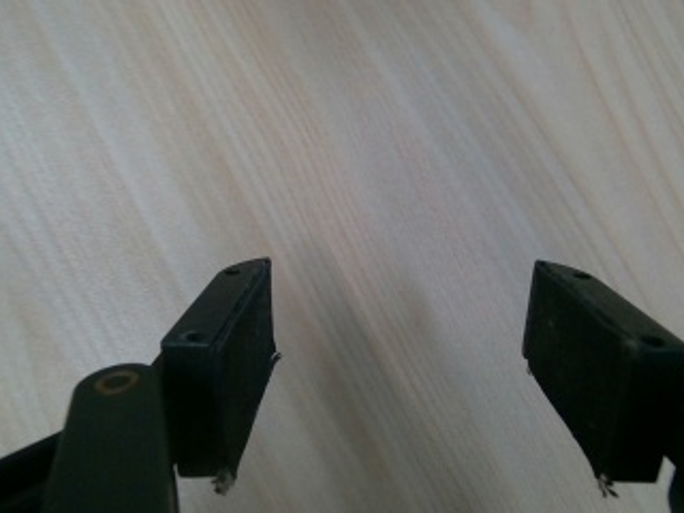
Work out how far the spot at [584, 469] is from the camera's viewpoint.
14.1 cm.
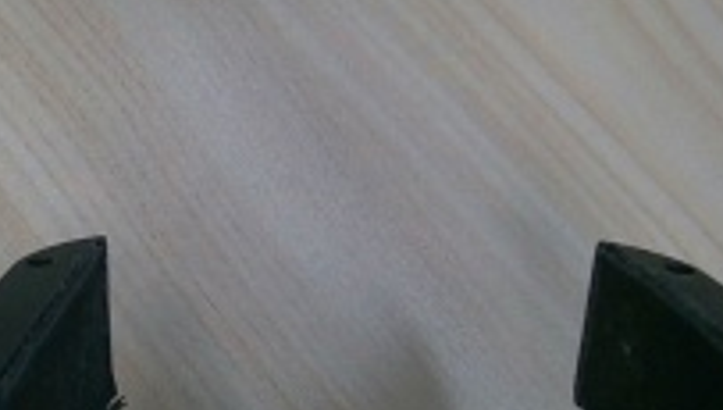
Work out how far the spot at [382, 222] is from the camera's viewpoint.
13.4 cm.
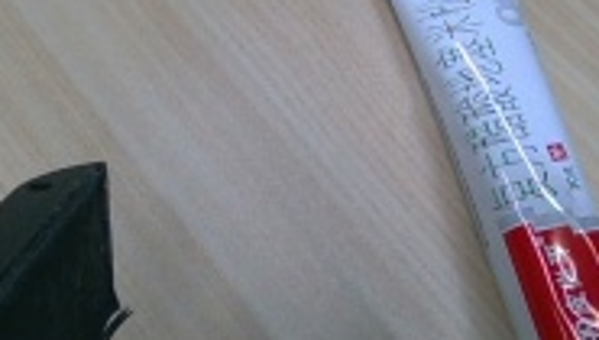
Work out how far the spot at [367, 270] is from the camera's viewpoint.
14.3 cm.
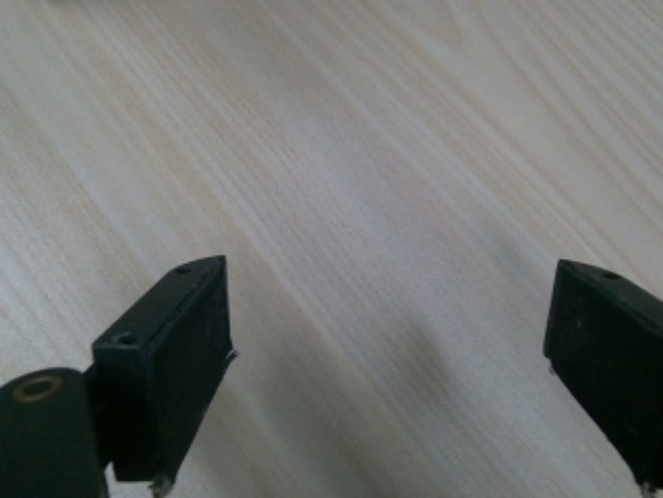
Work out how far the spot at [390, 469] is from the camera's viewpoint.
12.2 cm.
